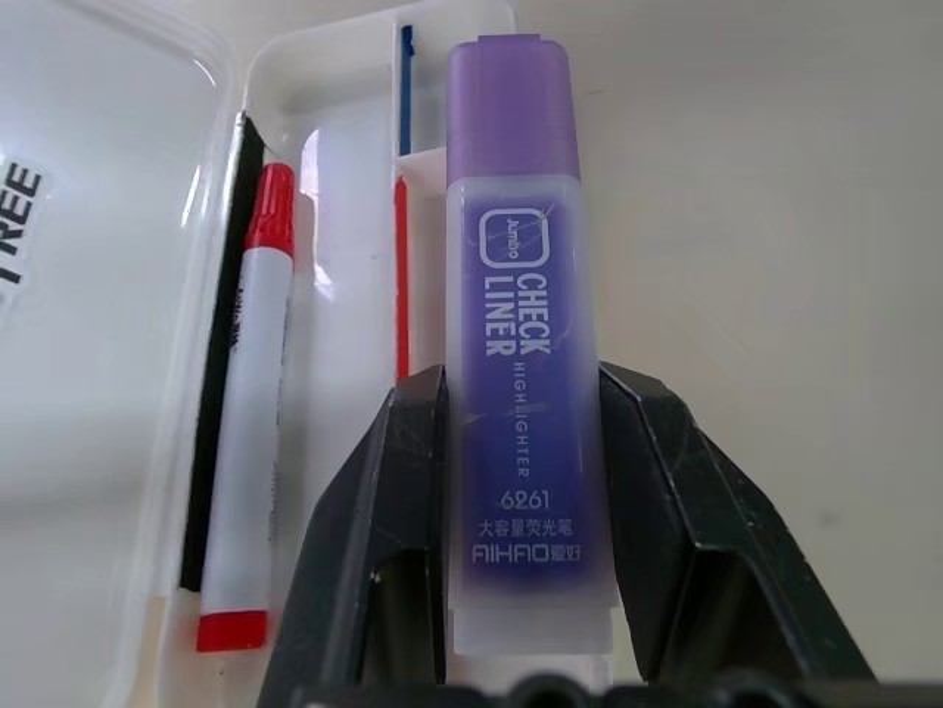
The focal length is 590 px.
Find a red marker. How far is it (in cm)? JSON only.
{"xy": [237, 568], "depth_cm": 12.8}
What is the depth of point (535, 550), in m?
0.082
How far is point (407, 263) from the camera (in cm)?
15.0
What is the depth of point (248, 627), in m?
0.122
